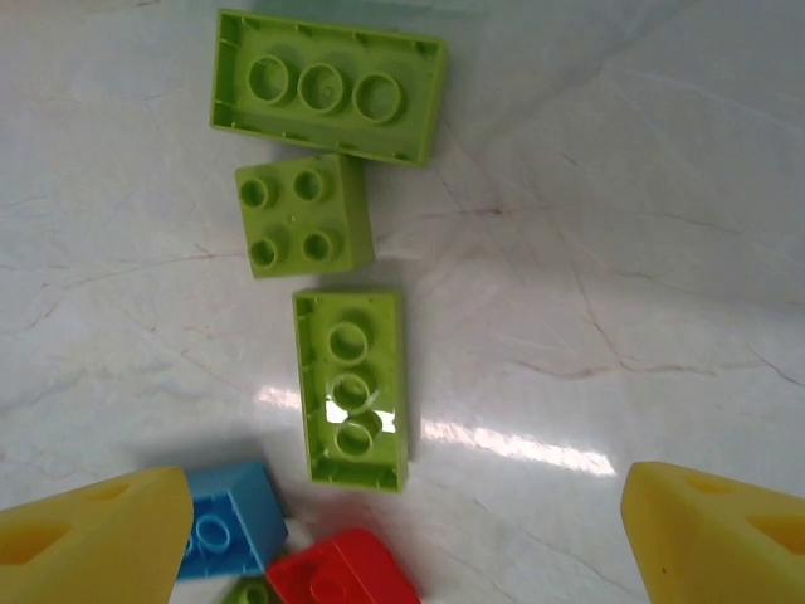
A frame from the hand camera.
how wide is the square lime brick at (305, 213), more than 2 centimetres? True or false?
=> True
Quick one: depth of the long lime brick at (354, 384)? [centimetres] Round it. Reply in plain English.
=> The long lime brick at (354, 384) is at a depth of 15 centimetres.
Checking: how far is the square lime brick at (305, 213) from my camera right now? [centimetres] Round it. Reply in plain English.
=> The depth of the square lime brick at (305, 213) is 14 centimetres.
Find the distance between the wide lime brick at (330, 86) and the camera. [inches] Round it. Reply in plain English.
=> Seen from the camera, the wide lime brick at (330, 86) lies at a depth of 5 inches.
